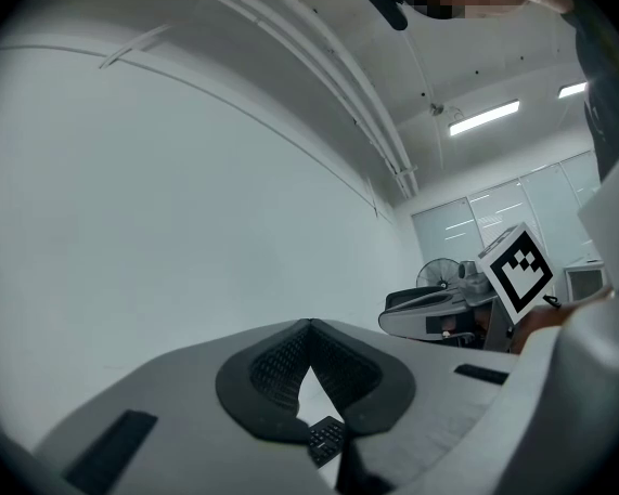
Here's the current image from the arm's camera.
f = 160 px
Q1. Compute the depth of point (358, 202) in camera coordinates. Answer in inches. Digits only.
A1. 62.4

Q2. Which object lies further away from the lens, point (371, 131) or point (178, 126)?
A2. point (371, 131)

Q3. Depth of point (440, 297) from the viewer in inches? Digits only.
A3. 6.7

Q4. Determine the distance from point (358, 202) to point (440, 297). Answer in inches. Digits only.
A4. 60.9

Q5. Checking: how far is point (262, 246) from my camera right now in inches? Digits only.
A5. 24.7

